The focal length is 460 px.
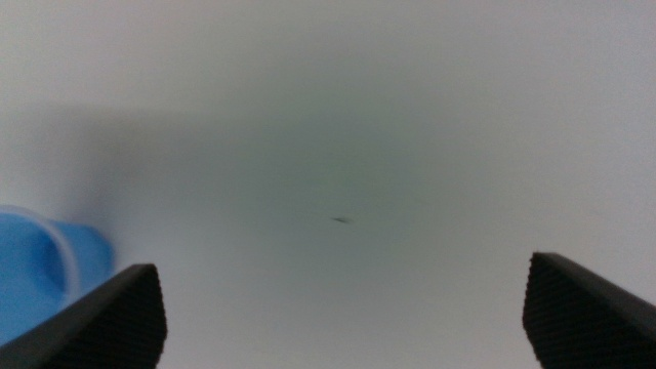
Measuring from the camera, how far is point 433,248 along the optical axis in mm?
298

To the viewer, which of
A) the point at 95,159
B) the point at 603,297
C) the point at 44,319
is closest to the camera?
the point at 603,297

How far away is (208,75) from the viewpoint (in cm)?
30.8

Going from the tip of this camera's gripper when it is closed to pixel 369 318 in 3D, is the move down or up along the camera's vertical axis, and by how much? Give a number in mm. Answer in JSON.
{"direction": "down", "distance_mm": 50}

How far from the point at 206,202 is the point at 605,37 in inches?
11.55

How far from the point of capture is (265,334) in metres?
0.289

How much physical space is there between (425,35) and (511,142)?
0.094 m

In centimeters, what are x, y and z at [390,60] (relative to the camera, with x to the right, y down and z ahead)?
(4.7, -8.6, 31.6)

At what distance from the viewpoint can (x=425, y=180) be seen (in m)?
0.305

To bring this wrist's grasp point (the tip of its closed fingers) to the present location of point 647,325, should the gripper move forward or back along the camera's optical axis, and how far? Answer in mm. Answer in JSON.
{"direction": "back", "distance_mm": 39}

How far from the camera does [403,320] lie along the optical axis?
0.956 ft

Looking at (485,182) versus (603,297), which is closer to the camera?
(603,297)

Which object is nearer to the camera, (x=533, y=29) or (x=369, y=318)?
(x=369, y=318)

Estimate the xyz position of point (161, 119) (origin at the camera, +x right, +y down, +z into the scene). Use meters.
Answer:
(-0.104, -0.044, 0.302)

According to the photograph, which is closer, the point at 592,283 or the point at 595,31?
the point at 592,283

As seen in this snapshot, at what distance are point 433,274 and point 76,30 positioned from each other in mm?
280

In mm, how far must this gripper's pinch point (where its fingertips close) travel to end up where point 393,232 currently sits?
184

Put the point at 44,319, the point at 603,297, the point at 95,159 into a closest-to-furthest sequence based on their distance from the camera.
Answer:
the point at 603,297, the point at 44,319, the point at 95,159

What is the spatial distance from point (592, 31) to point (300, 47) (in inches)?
7.97

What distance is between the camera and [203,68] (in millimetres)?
309

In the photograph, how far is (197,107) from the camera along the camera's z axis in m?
0.305

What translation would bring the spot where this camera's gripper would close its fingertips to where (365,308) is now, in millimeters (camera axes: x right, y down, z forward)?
(20, 44, 173)

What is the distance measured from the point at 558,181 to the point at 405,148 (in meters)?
0.103

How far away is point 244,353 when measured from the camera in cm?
28.8

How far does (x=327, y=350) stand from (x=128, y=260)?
0.136m

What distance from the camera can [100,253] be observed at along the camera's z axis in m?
0.278

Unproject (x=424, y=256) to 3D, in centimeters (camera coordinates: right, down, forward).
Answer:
(6.6, 4.5, 29.7)
